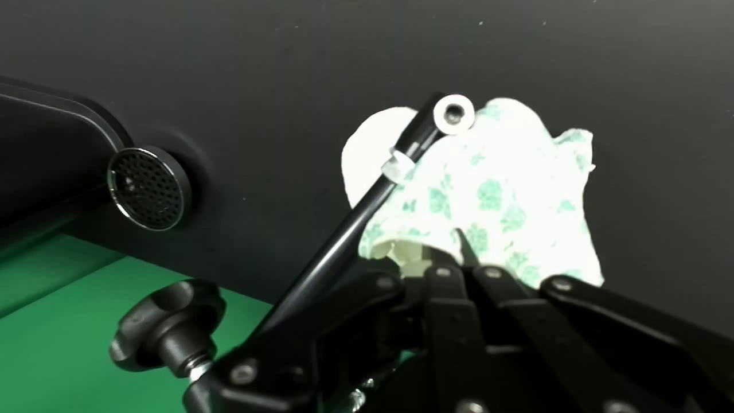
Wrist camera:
depth from camera for the cloth at (505,194)
Answer:
15.8cm
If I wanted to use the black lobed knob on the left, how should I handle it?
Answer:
Grip it by its lobes and turn it gently, without forcing it.
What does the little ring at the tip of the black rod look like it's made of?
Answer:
It looks like it's made of shiny, silvery metal.
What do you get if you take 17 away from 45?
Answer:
28
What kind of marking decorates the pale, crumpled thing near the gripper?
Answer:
Scattered green blotches
